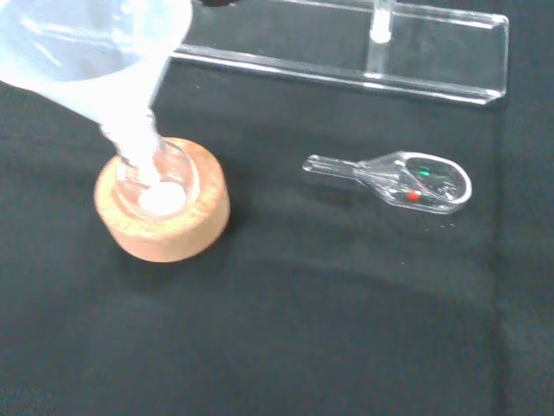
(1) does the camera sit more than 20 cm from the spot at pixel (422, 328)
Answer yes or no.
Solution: Yes.
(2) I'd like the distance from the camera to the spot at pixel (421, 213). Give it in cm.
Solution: 34.4
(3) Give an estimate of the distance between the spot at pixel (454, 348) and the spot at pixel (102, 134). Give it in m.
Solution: 0.281
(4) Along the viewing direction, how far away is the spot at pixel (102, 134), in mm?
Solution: 393
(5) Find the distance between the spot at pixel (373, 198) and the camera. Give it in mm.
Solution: 352
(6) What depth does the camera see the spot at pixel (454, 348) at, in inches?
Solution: 11.6
